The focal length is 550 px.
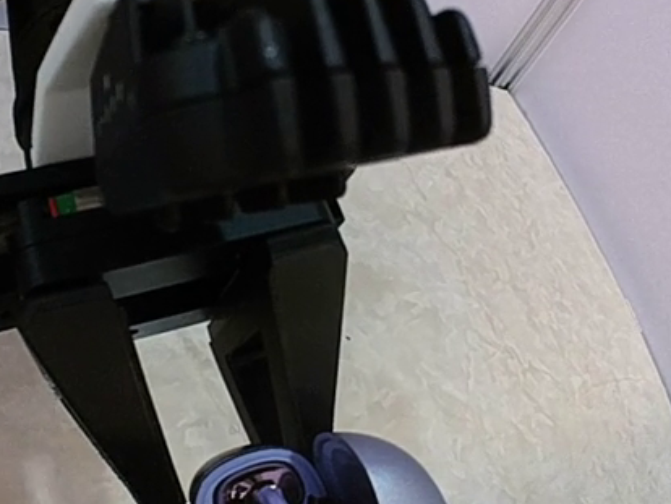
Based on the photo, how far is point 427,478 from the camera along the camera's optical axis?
0.317 feet

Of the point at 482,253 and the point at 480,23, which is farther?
the point at 480,23

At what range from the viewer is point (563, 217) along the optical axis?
0.620m

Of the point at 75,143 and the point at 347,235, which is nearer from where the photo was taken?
the point at 75,143

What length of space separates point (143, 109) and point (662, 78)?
0.676 meters

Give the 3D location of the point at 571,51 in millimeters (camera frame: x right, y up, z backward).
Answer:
(325, 266, -672)

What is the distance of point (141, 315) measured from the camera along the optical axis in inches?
5.59

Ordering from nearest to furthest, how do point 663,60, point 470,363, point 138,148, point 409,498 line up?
point 138,148 → point 409,498 → point 470,363 → point 663,60

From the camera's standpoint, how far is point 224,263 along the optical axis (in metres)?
0.125

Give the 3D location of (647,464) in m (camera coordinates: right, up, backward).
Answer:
(0.313, -0.208, -0.464)

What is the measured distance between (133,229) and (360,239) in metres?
0.365

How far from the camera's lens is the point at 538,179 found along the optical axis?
0.645 metres

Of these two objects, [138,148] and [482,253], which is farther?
[482,253]

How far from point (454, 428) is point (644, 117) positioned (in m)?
0.442

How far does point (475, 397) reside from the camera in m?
0.423

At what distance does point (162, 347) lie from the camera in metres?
0.343

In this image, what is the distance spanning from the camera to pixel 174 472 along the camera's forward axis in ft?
0.344

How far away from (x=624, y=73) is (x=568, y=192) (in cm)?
16.7

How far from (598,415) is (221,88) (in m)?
0.527

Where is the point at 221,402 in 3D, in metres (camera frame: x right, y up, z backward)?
(-0.071, -0.096, -0.338)

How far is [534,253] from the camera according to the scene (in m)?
0.556

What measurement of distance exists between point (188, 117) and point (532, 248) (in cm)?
56.3

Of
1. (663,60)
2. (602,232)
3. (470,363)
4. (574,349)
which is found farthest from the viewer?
(602,232)
